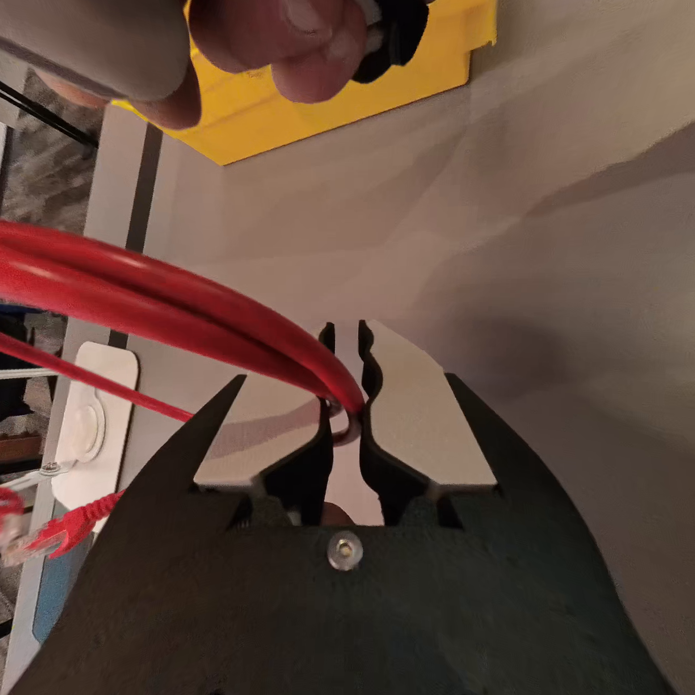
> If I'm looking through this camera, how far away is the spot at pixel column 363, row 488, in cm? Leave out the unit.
21.8
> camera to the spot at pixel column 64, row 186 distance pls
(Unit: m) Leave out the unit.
2.390
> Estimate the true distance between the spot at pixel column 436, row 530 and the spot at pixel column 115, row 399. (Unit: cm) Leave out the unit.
45.2
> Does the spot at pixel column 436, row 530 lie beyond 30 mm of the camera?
yes
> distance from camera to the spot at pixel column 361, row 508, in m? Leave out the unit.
0.217
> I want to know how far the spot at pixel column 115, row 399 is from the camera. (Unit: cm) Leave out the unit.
37.5
